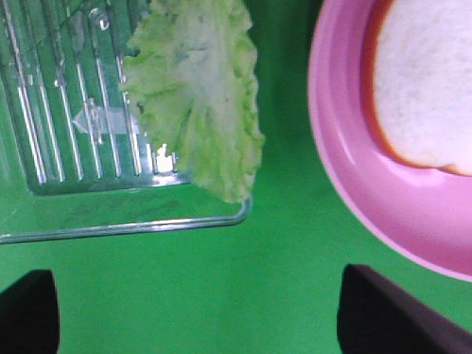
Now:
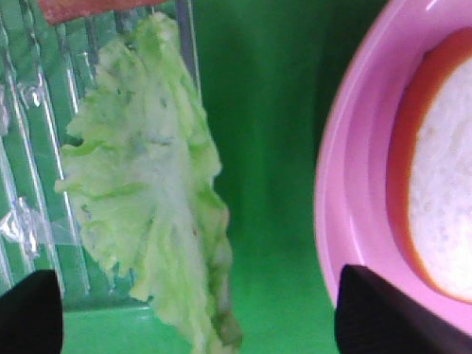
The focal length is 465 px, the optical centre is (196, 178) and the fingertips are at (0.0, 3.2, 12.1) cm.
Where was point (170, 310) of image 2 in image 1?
[204, 175]
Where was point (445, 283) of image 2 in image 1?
[402, 150]
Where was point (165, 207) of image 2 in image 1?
[201, 98]
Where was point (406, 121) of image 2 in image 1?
[371, 33]
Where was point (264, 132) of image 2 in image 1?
[271, 46]
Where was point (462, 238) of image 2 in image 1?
[412, 114]
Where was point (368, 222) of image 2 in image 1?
[346, 114]
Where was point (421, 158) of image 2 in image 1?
[381, 57]
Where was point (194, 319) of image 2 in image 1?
[224, 173]
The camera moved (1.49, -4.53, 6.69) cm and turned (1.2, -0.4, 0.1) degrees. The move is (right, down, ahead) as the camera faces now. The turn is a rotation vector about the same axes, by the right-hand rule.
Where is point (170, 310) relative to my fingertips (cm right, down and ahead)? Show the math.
In image 1: (204, 175)
Lens distortion: small
With the camera's turn undone = (204, 175) rotated by (-1.2, 0.4, -0.1) degrees = (207, 185)
Parallax in y = 185 - 310 = -125 px
Pixels from centre = 185 - 178 = 7 px
Depth = (focal length × move down - pixels from centre × move ahead) / parallax = (465 × (-4.53) - 7 × 6.69) / (-125) = (-2106.45 - 46.83) / (-125) = -2153.28 / (-125) = 17.2 cm
Right of the camera = (x - centre x) × depth / focal length = (170 - 196) × 17.2 / 465 = -1.0 cm
Down from the camera = (y - centre y) × depth / focal length = (310 - 178) × 17.2 / 465 = 4.9 cm
From the fingertips = (right, down, depth) - fingertips = (-1.0, 4.9, 17.2) - (0.0, 3.2, 12.1) = (-1.0, 1.7, 5.1) cm
Between the fingers? no
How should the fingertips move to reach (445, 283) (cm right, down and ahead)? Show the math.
In image 1: (402, 150)
Lens distortion: small
With the camera's turn undone = (402, 150) rotated by (-1.2, 0.4, -0.1) degrees = (406, 159)
Parallax in y = 159 - 283 = -124 px
Pixels from centre = 159 - 178 = -19 px
Depth = (focal length × move down - pixels from centre × move ahead) / parallax = (465 × (-4.53) - (-19) × 6.69) / (-124) = (-2106.45 - (-127.11)) / (-124) = -1979.34 / (-124) = 16.0 cm
Right of the camera ≈ 8.4 cm
Down from the camera ≈ 3.6 cm
From the fingertips = (right, down, depth) - fingertips = (8.4, 3.6, 16.0) - (0.0, 3.2, 12.1) = (8.4, 0.4, 3.9) cm
Between the fingers? no
